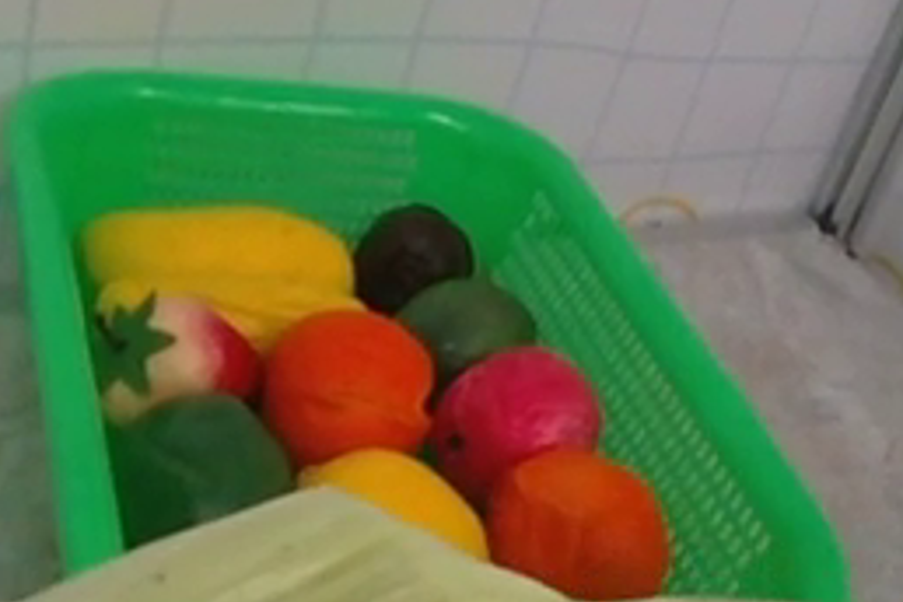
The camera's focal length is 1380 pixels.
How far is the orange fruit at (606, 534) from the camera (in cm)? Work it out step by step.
Real size ≈ 6.9 cm
Edges: (499, 486), (665, 561)
Apparent size = √((665 - 499)² + (561 - 486)²) = 182 px
Distance from the camera = focal length × real size / apparent size = 1380 × 6.9 / 182 = 52.3 cm
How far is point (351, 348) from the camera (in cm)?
55.3
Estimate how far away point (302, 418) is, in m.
0.54
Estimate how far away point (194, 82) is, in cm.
64.7
